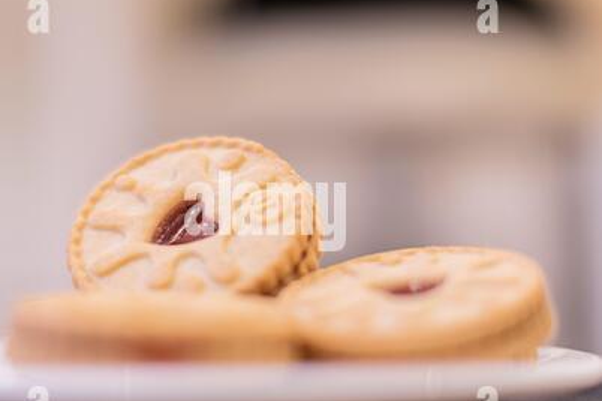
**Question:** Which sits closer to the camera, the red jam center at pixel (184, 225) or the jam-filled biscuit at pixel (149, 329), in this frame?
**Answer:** jam-filled biscuit

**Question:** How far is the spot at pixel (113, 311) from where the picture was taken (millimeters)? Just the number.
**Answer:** 309

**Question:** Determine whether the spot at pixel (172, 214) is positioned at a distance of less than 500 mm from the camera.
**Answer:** yes

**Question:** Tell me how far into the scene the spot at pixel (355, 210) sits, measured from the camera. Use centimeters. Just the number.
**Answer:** 50.5

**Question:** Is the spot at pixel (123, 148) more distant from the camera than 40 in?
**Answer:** no

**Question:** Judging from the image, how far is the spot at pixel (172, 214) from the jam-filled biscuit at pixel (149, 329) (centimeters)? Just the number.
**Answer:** 8.3

